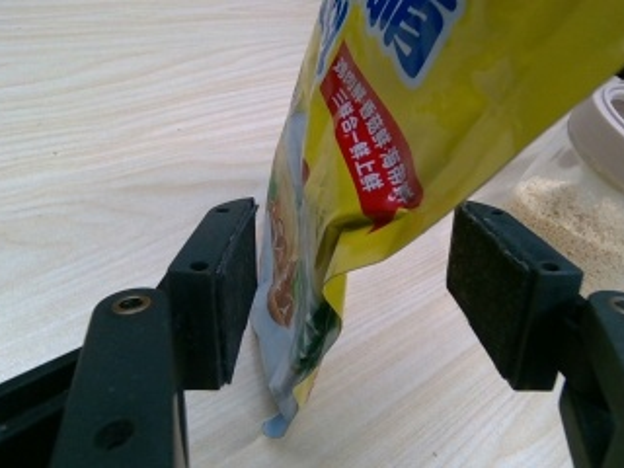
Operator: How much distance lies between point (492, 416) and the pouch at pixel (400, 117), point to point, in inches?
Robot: 6.5 inches.
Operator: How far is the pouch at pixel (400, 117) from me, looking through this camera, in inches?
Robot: 2.4 inches.
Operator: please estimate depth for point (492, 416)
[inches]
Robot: 7.1 inches.
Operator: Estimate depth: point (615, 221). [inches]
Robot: 7.4 inches.
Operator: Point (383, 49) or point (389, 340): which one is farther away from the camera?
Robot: Point (389, 340).
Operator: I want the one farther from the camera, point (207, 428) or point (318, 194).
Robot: Point (207, 428).
